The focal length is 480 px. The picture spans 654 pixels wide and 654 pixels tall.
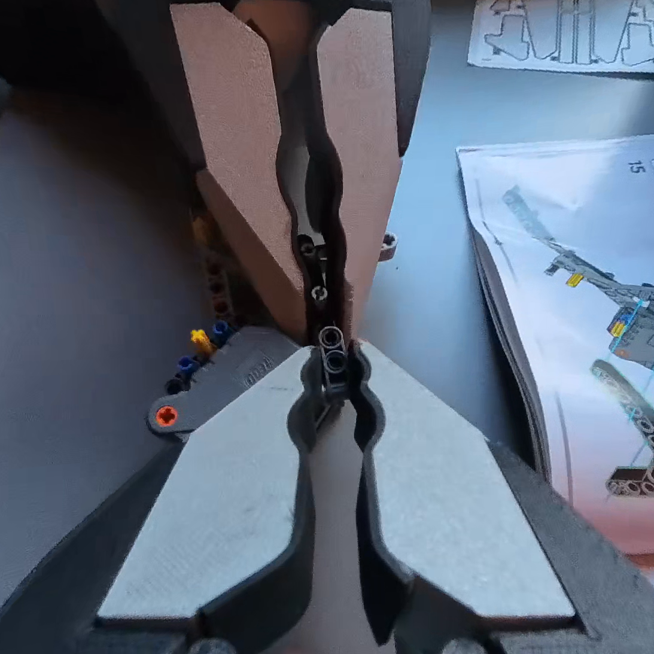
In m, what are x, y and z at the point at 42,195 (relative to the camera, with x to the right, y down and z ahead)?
(-0.138, -0.060, 0.248)

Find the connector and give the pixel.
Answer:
(331, 357)

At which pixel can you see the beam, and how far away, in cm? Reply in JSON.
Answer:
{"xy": [317, 283], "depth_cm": 16.5}

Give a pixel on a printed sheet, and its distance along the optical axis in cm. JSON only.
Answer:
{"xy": [575, 14], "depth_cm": 29.1}

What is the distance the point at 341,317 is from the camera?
0.520ft

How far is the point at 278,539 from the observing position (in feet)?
0.23

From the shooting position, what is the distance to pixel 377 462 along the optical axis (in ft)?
0.29

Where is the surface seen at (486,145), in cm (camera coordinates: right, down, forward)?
(7.6, -8.3, 24.5)

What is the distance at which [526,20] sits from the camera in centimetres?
29.2

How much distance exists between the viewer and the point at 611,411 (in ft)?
0.46

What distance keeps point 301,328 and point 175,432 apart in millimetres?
51

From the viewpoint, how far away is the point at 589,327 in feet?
0.54

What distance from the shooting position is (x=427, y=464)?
86 mm

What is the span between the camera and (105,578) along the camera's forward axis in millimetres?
65
